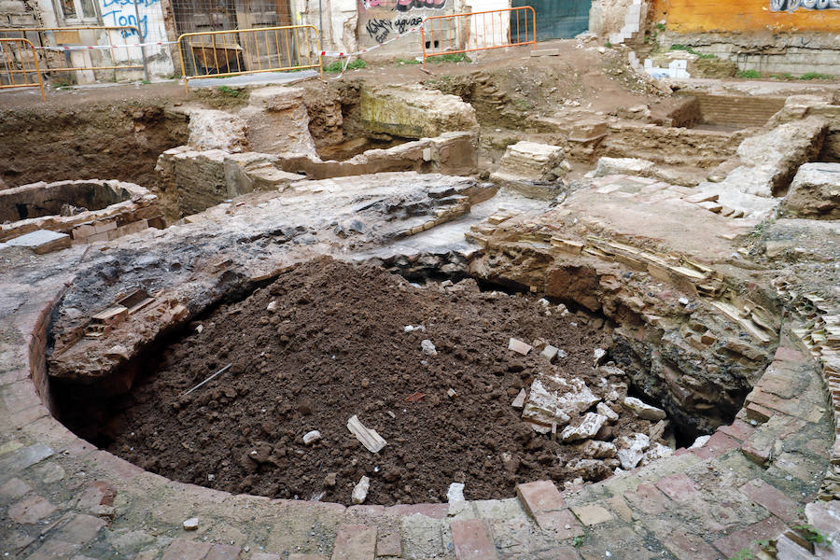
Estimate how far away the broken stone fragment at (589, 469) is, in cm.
391.6
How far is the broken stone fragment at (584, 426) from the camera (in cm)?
423.0
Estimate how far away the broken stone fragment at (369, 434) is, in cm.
385.2
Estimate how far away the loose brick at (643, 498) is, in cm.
291.2
